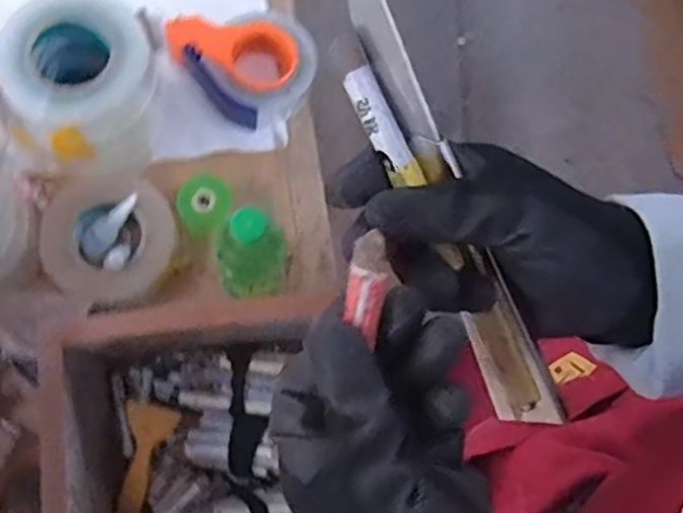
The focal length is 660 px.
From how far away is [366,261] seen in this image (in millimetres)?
240

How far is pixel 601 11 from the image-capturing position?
5.216 feet

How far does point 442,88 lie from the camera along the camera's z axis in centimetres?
159.4

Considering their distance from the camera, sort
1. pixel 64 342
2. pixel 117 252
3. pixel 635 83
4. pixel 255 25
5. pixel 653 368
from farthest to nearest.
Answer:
pixel 635 83 > pixel 255 25 > pixel 117 252 > pixel 64 342 > pixel 653 368

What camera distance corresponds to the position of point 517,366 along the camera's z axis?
31.2 centimetres

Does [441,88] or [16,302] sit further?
[441,88]

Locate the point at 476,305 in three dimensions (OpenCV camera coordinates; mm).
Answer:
(55, 20, 284)

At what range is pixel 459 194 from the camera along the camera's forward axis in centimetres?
26.1

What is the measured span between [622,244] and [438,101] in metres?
1.384

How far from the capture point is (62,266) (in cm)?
67.4

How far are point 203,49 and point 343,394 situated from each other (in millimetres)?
581

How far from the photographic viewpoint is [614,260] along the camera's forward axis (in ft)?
0.891

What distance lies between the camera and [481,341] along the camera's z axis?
1.033ft

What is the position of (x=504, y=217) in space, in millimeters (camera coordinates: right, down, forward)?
(61, -15, 260)

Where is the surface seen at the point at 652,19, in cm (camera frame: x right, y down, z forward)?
(82.9, -64.0, 188.2)

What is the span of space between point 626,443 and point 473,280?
0.185m

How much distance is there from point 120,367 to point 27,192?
22.5 cm

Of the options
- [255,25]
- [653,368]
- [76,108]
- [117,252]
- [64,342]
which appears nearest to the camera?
[653,368]

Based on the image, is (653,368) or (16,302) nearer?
(653,368)

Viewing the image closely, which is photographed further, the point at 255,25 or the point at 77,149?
the point at 255,25

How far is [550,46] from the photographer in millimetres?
1523

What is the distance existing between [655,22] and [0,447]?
6.288 ft

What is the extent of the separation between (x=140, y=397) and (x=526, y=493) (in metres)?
0.370
